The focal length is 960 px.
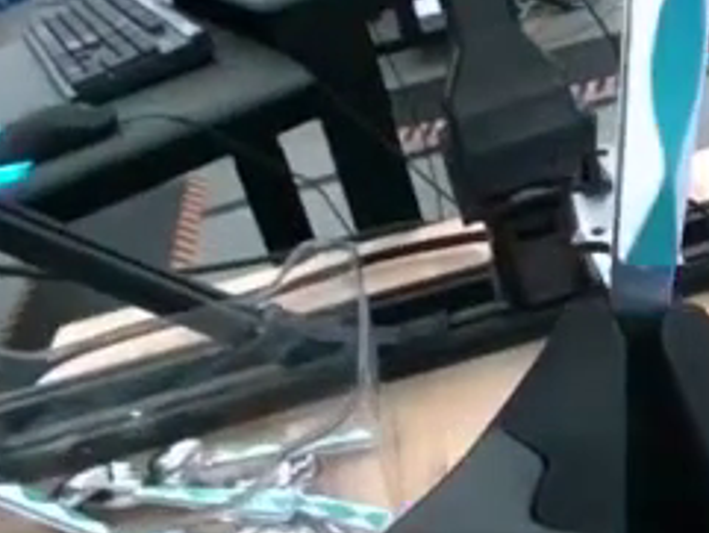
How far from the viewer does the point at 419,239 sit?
701mm

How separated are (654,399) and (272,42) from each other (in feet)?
3.056

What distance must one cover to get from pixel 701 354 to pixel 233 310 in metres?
0.494

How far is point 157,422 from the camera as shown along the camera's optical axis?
60.5 cm

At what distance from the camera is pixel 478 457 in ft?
0.233

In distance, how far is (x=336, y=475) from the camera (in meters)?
0.536

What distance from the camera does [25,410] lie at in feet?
2.117

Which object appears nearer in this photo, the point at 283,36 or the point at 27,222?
the point at 27,222

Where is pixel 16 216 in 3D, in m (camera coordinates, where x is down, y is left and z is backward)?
(-0.028, 0.173, -0.541)

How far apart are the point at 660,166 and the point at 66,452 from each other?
56.2 cm

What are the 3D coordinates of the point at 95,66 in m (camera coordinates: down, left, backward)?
(-0.212, 0.265, -1.052)

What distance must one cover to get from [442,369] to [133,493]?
0.606ft

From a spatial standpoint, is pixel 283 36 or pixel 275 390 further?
pixel 283 36

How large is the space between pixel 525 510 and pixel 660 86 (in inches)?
2.08

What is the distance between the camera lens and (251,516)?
0.525 metres

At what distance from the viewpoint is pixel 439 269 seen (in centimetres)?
64.9

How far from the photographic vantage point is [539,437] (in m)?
0.073

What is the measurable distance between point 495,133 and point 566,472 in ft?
1.474

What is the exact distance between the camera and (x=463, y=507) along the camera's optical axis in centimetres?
6.4

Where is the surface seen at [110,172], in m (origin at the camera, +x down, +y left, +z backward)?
(-0.086, 0.212, -0.901)
